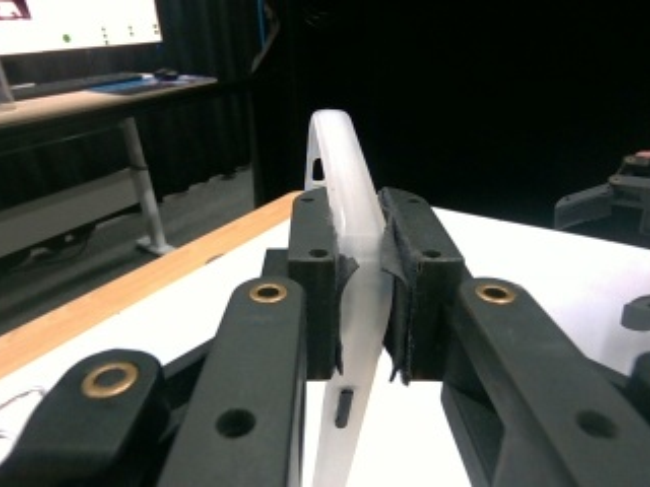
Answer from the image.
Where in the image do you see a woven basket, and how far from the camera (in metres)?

No woven basket in view, so I can't say.

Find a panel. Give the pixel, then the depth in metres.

column 344, row 234, 0.10 m

